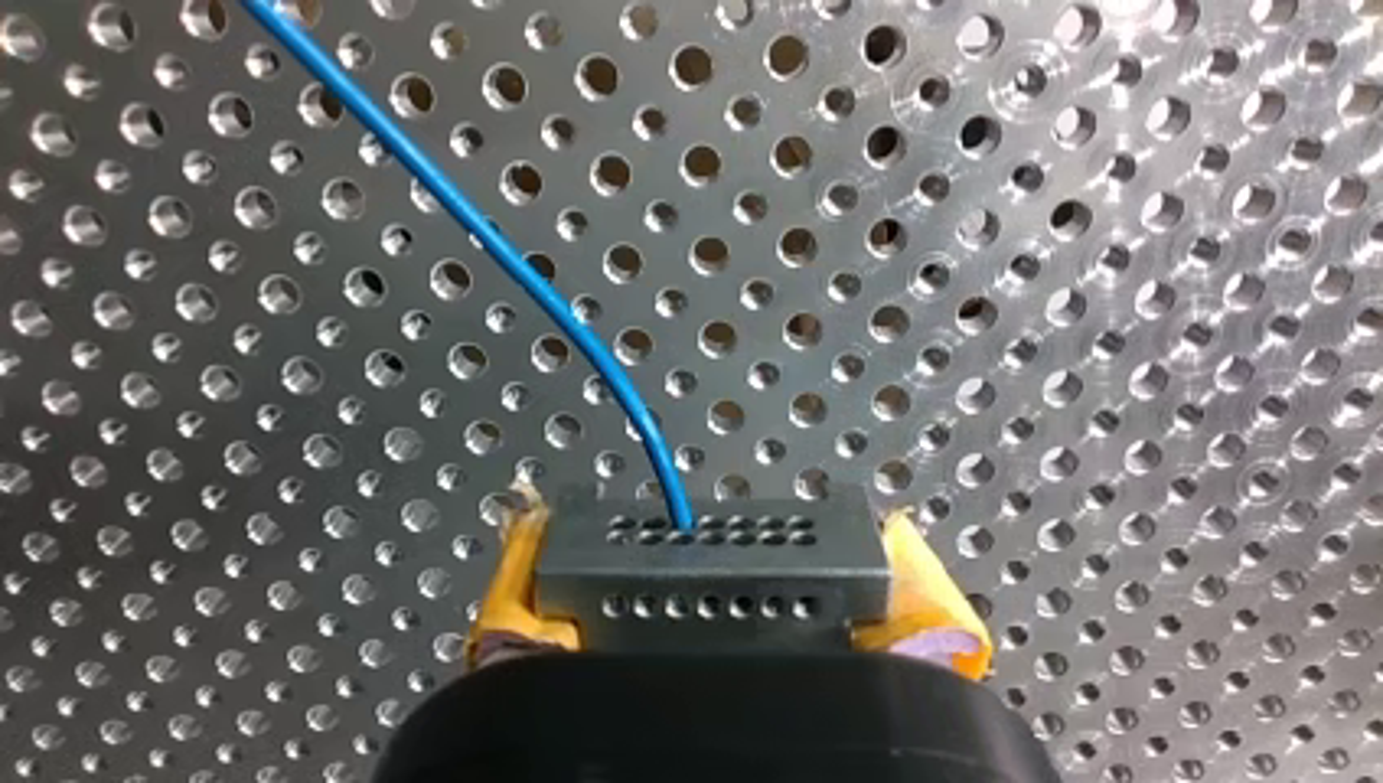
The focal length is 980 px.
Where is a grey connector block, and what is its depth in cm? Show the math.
Pixel: (761, 582)
Endpoints: (539, 569), (885, 569)
Apparent size = 885 - 539 = 346 px
Real size: about 4.0 cm
Depth = focal length * real size / apparent size = 980 * 4.0 / 346 = 11.3 cm
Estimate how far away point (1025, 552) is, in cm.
25.1
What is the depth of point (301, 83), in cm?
20.9
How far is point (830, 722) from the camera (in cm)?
7.6
